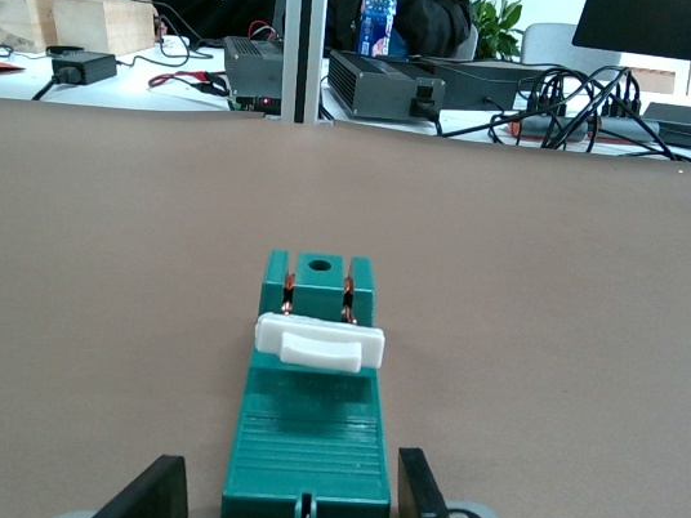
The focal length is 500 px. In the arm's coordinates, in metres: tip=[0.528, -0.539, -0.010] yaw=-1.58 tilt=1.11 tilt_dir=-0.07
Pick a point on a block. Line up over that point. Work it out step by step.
Block: pixel (308, 416)
Going straight down, the gripper lands at: (292, 470)
Offset right in the image: about 0.003 m
Offset up in the image: about -0.006 m (measured parallel to the ground, though from here the point appears above the landing spot)
Image right, in the arm's axes = (cos(yaw), sin(yaw)) = (cos(-1.58), sin(-1.58)) = (-0.009, -1.000)
Image up, in the arm's axes = (-sin(yaw), cos(yaw)) = (1.000, -0.009)
Move = offset right * image right + offset up * image up = 0.003 * (-0.009, -1.000) + (-0.006) * (1.000, -0.009) = (-0.006, -0.003) m
New position = tip + move = (0.528, -0.539) + (-0.006, -0.003) = (0.522, -0.542) m
Length of the move = sqrt((-0.006)^2 + (-0.003)^2) = 0.007 m
Lined up before moving (within 0.02 m)? 0.007 < 0.02, so yes
